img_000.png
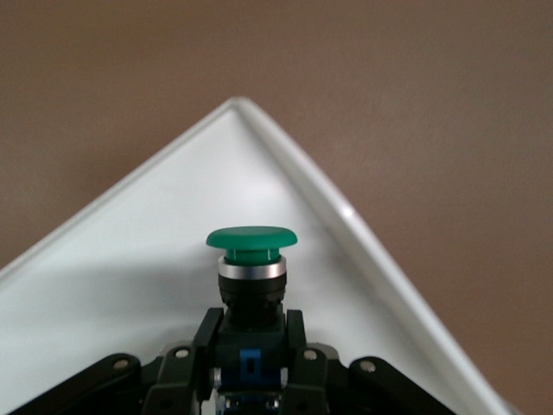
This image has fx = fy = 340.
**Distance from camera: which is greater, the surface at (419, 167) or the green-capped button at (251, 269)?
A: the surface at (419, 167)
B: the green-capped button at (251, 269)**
A

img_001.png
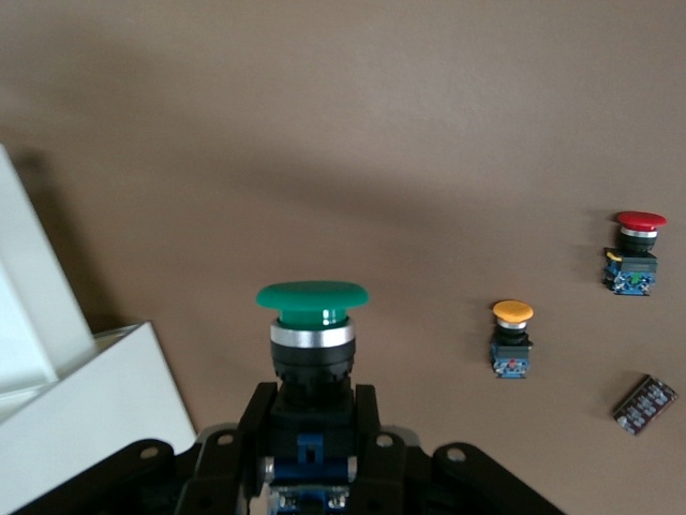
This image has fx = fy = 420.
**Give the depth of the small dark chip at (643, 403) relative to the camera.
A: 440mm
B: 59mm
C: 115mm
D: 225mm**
A

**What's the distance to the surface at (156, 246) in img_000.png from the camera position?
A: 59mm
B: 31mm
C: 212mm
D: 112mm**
C

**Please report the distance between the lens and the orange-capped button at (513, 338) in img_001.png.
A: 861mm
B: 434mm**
B

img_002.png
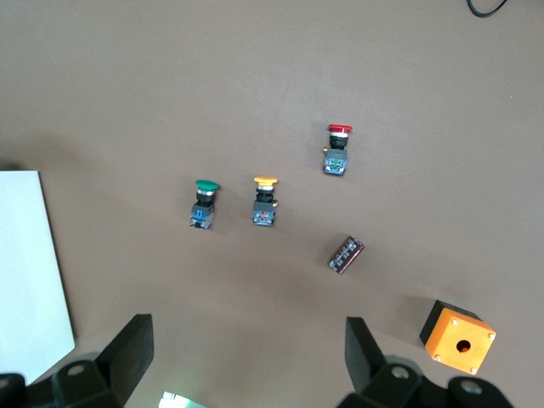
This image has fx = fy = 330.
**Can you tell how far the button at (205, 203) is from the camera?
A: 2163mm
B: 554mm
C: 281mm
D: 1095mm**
B

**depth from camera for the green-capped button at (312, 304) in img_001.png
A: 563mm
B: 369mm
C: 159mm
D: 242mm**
C

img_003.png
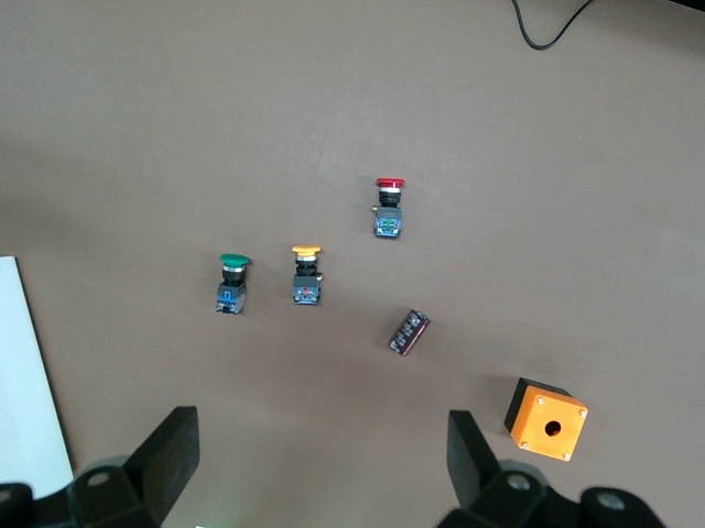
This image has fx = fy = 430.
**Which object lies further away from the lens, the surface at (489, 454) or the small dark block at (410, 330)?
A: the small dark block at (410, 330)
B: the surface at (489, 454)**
A

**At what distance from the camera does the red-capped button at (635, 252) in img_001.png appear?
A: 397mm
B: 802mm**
A

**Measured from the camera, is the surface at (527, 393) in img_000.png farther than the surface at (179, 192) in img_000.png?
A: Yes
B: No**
A

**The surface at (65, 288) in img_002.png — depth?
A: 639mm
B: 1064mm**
A

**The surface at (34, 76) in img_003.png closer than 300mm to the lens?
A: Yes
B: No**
B

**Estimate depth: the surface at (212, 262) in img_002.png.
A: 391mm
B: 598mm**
B

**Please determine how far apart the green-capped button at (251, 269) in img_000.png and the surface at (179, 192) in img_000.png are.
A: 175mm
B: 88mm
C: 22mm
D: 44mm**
B

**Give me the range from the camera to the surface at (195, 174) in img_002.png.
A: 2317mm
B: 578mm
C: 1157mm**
B

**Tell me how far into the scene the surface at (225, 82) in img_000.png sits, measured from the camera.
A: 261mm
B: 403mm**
A

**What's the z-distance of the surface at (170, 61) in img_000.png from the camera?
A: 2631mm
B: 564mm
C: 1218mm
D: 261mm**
D

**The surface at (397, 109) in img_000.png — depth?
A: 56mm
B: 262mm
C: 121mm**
B

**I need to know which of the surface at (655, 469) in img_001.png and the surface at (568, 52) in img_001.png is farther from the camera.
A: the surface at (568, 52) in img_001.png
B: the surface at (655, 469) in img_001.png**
B

